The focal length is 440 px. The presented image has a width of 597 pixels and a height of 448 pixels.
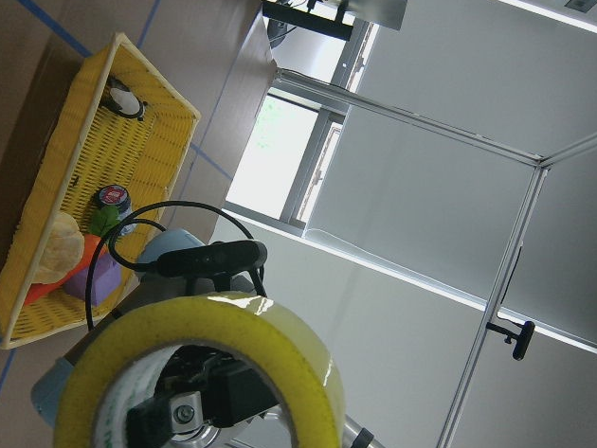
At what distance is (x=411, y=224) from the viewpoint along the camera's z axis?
2561mm

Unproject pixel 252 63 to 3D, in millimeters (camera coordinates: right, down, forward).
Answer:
(-125, -437, 1204)

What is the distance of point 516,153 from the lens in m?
1.366

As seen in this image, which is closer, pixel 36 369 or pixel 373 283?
pixel 36 369

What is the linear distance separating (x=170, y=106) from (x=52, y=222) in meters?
0.296

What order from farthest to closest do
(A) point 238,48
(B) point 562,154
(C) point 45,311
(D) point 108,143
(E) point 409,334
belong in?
(E) point 409,334, (B) point 562,154, (A) point 238,48, (D) point 108,143, (C) point 45,311

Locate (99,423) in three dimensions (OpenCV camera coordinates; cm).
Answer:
(-8.4, 8.4, 18.4)

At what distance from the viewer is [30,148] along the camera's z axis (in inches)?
20.55

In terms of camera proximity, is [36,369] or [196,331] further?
[36,369]

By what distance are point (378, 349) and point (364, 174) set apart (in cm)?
101.1

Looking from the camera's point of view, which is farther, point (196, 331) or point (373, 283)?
point (373, 283)

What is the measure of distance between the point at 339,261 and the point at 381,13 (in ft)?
5.301

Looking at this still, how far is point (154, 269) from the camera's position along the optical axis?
354mm

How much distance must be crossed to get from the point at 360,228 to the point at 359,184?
0.860ft

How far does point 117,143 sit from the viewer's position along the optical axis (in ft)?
2.252

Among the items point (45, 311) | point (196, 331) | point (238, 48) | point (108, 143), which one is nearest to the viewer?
point (196, 331)

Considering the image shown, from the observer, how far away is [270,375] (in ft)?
0.565

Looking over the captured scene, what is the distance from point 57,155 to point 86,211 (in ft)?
0.545

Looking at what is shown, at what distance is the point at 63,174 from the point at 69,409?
39.5cm

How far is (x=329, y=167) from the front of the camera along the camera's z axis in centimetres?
260.4

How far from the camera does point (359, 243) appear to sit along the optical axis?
257.8 cm

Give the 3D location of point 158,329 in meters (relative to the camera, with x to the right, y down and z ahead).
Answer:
(-0.057, 0.043, 0.178)

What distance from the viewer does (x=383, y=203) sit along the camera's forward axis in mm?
2577
